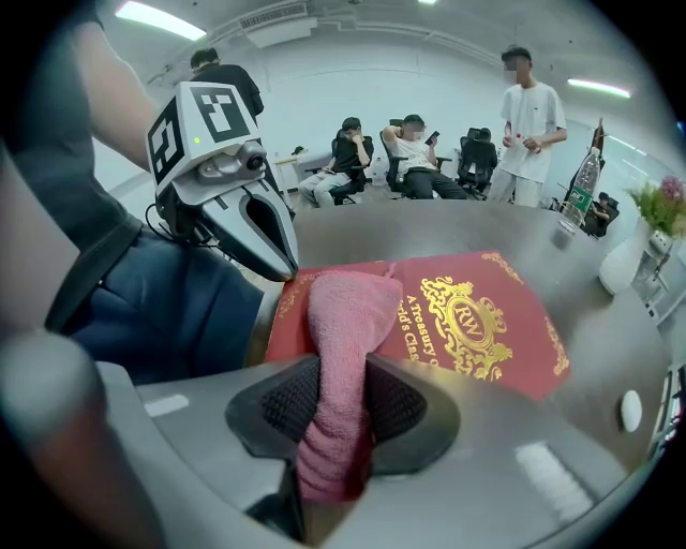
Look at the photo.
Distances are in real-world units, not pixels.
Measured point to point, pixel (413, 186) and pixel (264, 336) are 1508 mm apart.
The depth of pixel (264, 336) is 172 mm.
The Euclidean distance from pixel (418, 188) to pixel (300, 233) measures 1274 mm.
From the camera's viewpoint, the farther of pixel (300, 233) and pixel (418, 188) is pixel (418, 188).
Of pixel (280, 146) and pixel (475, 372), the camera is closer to pixel (475, 372).
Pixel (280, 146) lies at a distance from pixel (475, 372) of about 3519 mm.
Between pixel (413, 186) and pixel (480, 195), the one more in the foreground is pixel (413, 186).
